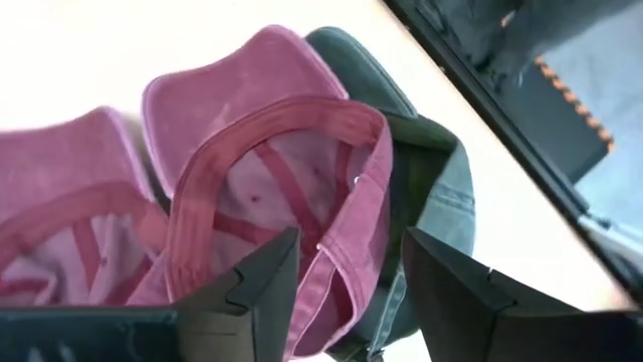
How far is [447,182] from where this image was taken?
0.757ft

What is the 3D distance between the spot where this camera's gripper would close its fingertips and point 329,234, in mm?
83

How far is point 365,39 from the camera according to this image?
13.59 inches

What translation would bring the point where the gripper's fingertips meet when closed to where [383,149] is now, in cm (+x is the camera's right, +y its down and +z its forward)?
(3.1, -4.3, 11.8)

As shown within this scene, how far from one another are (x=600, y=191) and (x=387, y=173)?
1.372m

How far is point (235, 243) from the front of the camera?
0.886 ft

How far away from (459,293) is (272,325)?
40mm

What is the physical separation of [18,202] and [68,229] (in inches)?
1.67

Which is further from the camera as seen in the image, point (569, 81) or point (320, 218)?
point (569, 81)

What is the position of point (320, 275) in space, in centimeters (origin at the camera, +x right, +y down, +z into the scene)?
(-0.2, 5.2, 18.8)

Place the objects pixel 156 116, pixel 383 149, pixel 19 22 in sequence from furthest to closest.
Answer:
pixel 19 22
pixel 156 116
pixel 383 149

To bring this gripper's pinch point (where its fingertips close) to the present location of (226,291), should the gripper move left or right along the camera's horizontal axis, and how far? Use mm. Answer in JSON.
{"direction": "left", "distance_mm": 29}

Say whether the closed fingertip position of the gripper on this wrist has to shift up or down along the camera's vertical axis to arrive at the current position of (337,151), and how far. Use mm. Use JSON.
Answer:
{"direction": "up", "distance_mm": 49}

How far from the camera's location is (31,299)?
0.258m

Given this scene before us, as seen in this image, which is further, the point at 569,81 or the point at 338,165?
the point at 569,81

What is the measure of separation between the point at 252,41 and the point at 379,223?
0.706ft

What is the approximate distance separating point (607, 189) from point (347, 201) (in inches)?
56.37

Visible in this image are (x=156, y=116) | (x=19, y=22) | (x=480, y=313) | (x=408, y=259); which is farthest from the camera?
(x=19, y=22)

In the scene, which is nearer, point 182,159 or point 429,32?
point 182,159

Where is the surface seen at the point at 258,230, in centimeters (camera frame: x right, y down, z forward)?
(-5.7, 4.1, 28.4)

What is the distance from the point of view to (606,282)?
1.074 ft

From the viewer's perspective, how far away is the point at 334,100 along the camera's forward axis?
0.867ft

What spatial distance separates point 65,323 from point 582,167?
4.586ft

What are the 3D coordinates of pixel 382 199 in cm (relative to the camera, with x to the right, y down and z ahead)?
(3.9, 1.0, 22.1)

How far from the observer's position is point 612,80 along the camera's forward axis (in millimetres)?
1244

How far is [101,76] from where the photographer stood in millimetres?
326

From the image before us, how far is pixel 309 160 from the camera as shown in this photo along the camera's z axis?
0.997 ft
